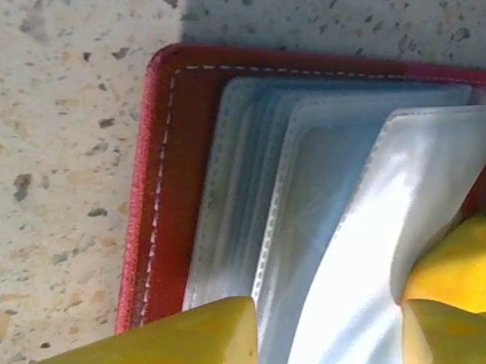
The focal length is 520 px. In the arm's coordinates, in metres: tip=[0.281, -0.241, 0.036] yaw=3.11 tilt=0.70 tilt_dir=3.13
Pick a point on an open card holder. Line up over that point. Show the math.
Open card holder: at (162, 163)
Where the gripper would land: (285, 285)
Error right in the picture ≈ -0.017 m
Error up in the picture ≈ 0.029 m
Picture right, in the arm's axes = (cos(yaw), sin(yaw)) = (cos(3.11), sin(3.11)) = (-1.000, 0.032)
Picture up, in the arm's axes = (-sin(yaw), cos(yaw)) = (-0.032, -1.000)
Move = error right × picture right + error up × picture up = -0.017 × (-1.000, 0.032) + 0.029 × (-0.032, -1.000) = (0.016, -0.030) m
Goal = tip + move = (0.281, -0.241) + (0.016, -0.030) = (0.297, -0.271) m
Length of the move = √(0.016² + (-0.030)²) = 0.034 m
Lined up already (within 0.02 m)? 0.034 ≥ 0.02, so no
